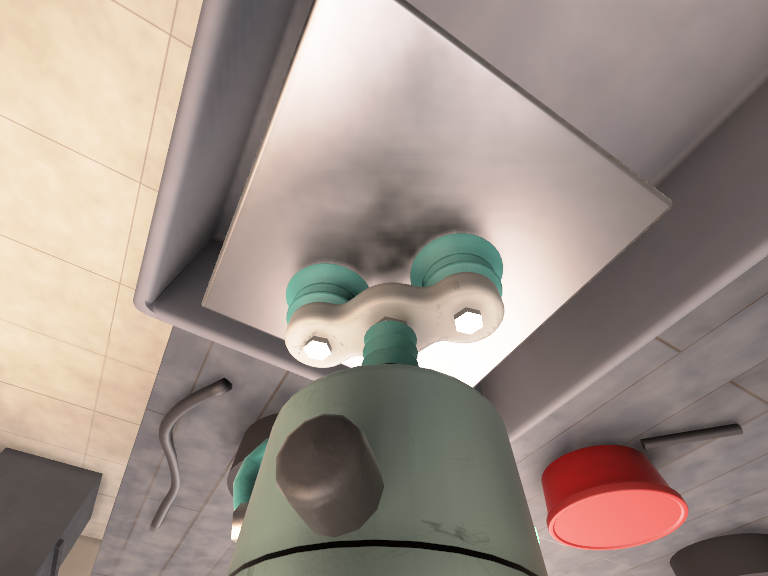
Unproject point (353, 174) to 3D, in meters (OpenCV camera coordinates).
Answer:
(-0.009, -0.034, 0.111)

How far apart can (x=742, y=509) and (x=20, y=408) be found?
242.4 centimetres

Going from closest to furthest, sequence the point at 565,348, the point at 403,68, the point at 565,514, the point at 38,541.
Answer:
the point at 403,68
the point at 565,348
the point at 565,514
the point at 38,541

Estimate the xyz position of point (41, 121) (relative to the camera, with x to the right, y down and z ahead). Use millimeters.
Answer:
(-891, -433, 948)

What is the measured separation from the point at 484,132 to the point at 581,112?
6.92 inches

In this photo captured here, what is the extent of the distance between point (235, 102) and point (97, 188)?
1.152 meters

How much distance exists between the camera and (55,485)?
5.908 feet

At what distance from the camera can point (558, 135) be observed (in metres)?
0.103

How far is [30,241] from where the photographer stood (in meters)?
1.149

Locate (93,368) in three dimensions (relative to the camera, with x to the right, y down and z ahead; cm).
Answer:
(-117.5, 32.6, 147.3)

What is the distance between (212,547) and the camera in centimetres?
64.3

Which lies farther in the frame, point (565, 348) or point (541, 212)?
point (565, 348)

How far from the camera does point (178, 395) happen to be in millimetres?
412

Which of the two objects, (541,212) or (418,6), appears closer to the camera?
(541,212)

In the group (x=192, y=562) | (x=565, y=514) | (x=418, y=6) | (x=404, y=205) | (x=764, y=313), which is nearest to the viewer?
(x=404, y=205)

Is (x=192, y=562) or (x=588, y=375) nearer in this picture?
(x=588, y=375)

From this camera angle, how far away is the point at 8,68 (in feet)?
2.892

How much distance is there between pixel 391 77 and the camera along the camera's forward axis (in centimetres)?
9.6

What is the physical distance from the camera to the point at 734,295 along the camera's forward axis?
0.318 m

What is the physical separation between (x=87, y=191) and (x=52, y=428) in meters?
1.345

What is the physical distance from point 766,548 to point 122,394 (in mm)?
1976

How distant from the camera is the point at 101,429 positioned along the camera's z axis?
5.602ft

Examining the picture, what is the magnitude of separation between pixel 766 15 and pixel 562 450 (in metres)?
0.434
